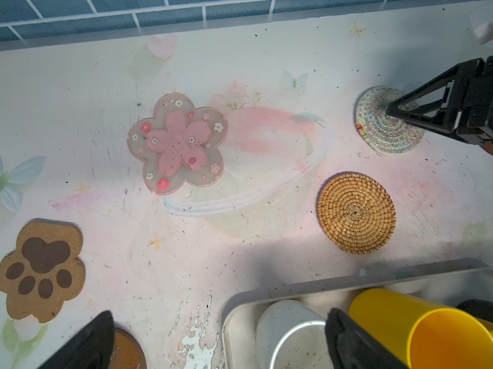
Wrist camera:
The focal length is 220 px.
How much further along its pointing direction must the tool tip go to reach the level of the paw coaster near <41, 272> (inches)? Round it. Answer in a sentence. Along where the gripper points, the separation between its tips and the paw coaster near <41, 272> is 6 in.
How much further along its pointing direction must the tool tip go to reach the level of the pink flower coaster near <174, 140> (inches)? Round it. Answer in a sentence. Along where the gripper points, the separation between its tips and the pink flower coaster near <174, 140> is 10 in.
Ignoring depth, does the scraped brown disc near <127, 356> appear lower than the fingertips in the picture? Yes.
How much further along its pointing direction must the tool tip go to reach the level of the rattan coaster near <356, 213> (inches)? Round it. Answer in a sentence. Along where the gripper points, the separation between its tips and the rattan coaster near <356, 213> is 8 in.
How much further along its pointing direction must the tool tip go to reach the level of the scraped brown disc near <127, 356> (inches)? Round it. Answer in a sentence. Along where the gripper points, the separation between its tips and the scraped brown disc near <127, 356> is 3 in.
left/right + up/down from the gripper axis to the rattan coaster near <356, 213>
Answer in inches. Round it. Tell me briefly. Move the gripper 8 in right and 3 in down.
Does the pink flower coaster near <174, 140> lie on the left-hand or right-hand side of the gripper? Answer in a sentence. The lateral correction needed for the pink flower coaster near <174, 140> is to the left.
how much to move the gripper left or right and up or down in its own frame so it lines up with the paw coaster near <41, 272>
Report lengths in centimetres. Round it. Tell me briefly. You'd move 24 cm left and 14 cm down.
